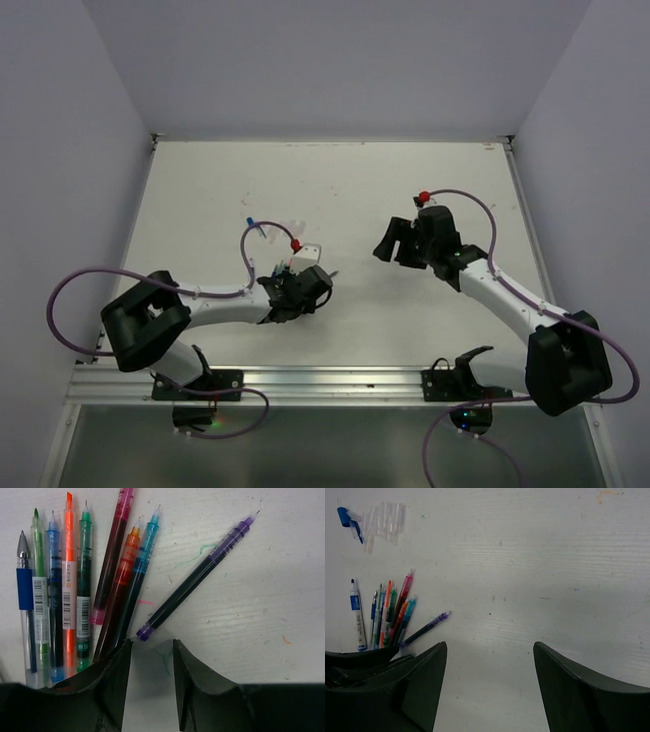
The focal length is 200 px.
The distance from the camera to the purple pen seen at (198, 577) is 14.3 cm.
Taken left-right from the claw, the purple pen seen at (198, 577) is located 3.2 cm right.
